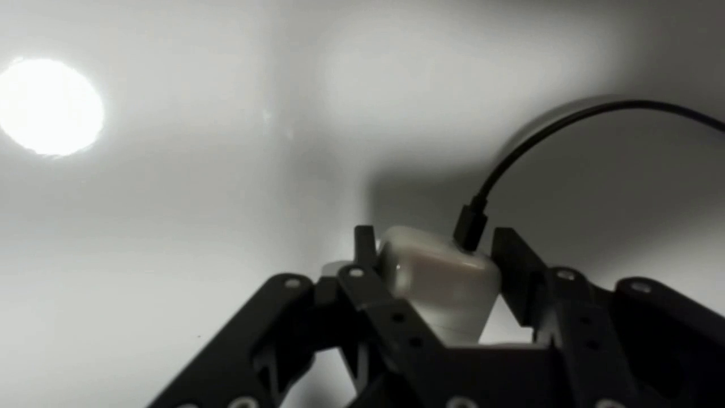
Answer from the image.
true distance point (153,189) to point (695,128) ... 0.254 m
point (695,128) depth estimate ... 0.202 m
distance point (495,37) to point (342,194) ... 0.094 m
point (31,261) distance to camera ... 0.181 m
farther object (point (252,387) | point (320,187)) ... Point (320,187)
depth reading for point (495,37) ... 0.175 m
